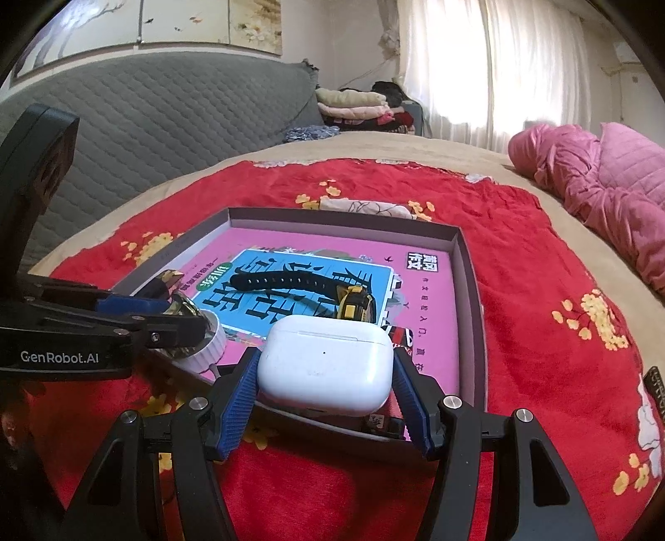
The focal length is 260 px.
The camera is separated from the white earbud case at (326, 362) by 100 mm.
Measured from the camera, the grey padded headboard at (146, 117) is 551 mm away.
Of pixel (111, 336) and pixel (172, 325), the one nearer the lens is pixel (111, 336).
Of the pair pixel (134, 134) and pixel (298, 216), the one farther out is pixel (134, 134).
